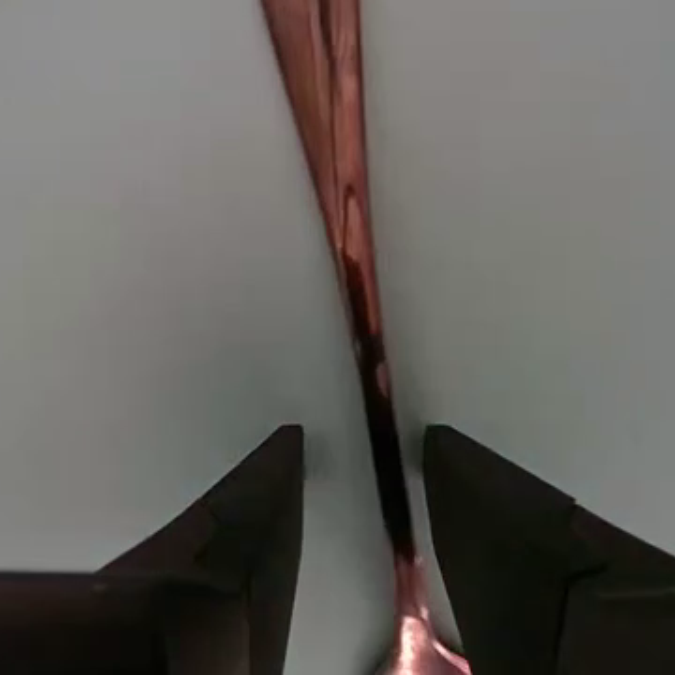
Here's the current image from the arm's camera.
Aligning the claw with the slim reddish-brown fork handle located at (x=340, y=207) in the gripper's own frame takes 0.2 inches to the left and 1.7 inches up.
